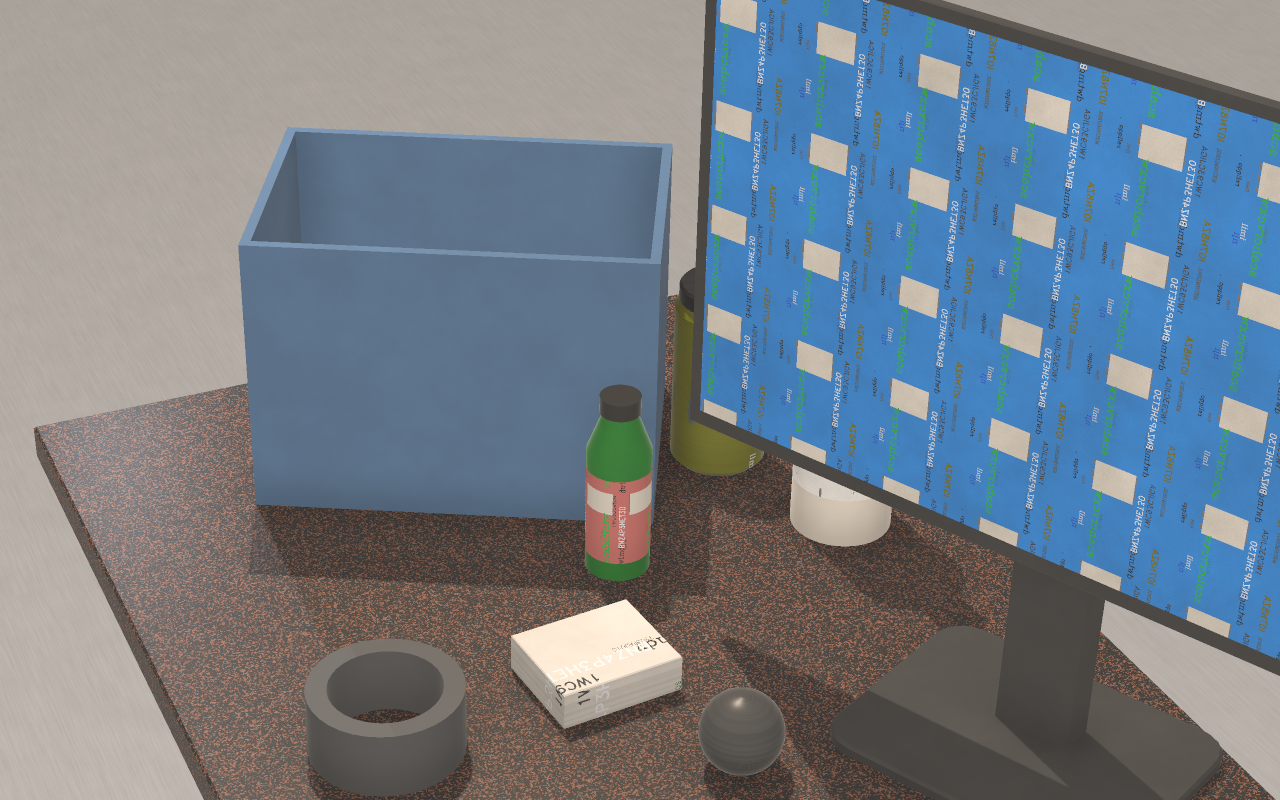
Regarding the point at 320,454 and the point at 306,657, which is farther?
the point at 320,454

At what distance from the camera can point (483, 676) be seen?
1.700m

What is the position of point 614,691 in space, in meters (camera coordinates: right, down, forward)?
(-0.017, 0.195, 1.659)

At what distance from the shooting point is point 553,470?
184.5cm

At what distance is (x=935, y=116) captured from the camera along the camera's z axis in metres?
1.482

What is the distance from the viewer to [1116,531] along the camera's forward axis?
59.79 inches

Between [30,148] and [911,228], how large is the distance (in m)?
2.894

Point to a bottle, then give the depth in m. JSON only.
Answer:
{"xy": [618, 488], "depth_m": 1.759}

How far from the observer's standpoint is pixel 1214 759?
1.625m

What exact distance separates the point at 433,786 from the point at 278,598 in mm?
239

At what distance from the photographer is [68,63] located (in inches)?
175.36

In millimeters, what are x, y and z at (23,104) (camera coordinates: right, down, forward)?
(-1066, -511, 4299)

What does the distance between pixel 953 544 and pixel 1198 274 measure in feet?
1.589

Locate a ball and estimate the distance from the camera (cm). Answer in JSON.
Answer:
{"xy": [741, 731], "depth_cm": 158.2}

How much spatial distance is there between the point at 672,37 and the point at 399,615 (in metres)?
2.987

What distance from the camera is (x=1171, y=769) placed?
161.5cm

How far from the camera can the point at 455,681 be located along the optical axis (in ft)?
5.302

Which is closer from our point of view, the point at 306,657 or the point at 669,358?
the point at 306,657

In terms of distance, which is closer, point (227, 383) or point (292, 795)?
point (292, 795)
